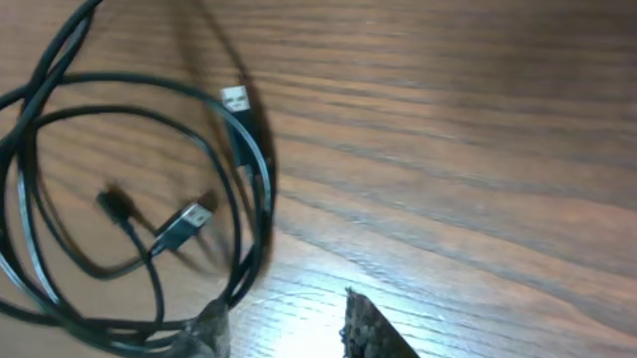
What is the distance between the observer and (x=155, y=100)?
0.241 meters

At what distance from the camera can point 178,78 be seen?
0.773 feet

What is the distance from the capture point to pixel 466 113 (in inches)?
7.43

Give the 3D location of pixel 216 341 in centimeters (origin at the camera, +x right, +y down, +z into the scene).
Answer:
(-2.1, 3.4, 8.8)

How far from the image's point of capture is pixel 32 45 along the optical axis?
0.273 metres

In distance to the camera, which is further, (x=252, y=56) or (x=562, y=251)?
(x=252, y=56)

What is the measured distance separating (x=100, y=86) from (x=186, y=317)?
0.149m

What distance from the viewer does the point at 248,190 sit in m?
0.223

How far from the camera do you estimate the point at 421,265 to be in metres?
0.196

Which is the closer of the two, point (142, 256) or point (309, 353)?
point (309, 353)

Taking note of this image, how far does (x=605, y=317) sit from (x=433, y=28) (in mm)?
134

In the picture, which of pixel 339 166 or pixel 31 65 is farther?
pixel 31 65

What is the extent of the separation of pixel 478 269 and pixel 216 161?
13.7 cm

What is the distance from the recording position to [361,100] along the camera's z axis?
20.3cm

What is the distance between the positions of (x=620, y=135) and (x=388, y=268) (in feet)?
0.338

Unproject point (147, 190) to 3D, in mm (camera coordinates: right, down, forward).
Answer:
(-100, 7, 244)

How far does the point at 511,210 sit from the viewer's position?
7.24 inches

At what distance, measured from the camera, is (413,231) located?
19.6cm

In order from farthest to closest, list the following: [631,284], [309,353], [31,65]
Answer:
[31,65], [309,353], [631,284]

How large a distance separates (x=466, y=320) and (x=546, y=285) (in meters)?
0.034

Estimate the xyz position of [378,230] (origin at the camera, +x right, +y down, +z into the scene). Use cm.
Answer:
(2.7, 2.4, 20.1)

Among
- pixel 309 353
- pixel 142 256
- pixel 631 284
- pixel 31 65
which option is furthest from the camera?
pixel 31 65

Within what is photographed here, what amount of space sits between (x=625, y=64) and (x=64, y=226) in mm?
305
